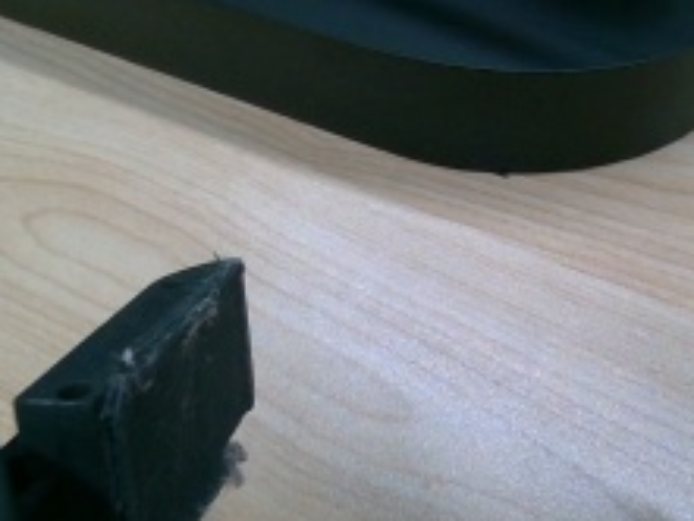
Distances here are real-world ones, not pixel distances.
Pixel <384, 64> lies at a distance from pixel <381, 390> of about 7 centimeters.
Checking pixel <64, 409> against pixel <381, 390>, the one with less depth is pixel <64, 409>.
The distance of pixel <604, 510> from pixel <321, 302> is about 7 centimeters.
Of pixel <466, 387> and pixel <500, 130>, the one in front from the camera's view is pixel <466, 387>.
